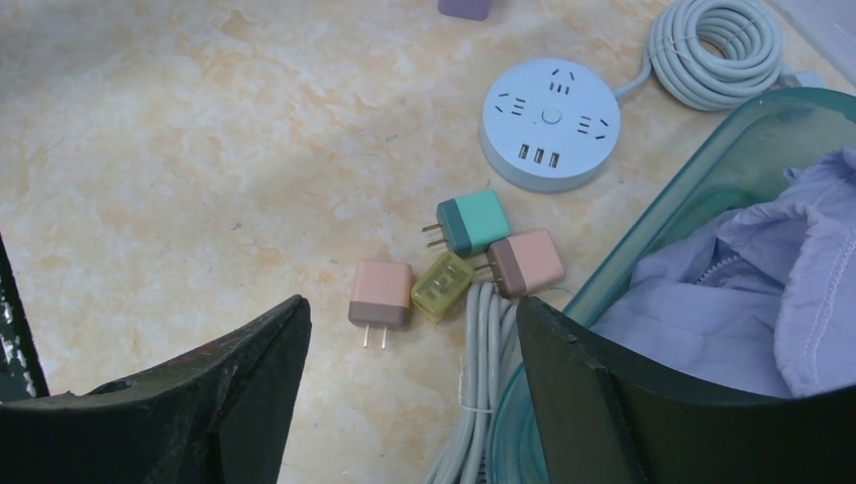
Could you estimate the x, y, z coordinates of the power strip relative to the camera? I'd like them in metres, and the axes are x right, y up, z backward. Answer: [0.097, 0.102, -0.344]
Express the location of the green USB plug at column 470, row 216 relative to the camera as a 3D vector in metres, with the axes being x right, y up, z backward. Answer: [0.031, 0.021, -0.322]
